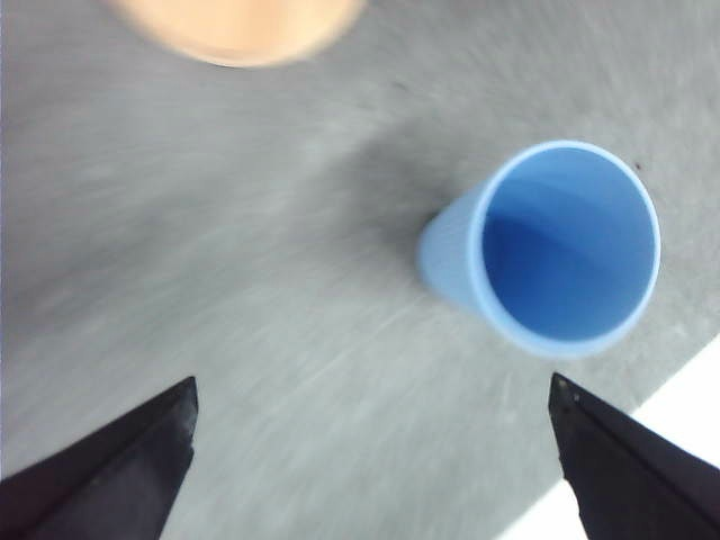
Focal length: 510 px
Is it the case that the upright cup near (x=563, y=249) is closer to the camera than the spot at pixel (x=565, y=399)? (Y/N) N
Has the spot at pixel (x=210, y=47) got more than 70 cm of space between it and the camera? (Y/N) N
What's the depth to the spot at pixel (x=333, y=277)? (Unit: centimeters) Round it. 29 cm
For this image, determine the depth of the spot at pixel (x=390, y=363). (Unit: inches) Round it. 12 in
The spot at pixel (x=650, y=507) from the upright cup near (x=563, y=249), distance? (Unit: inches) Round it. 7 in
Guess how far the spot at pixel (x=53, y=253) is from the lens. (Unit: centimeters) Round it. 26 cm
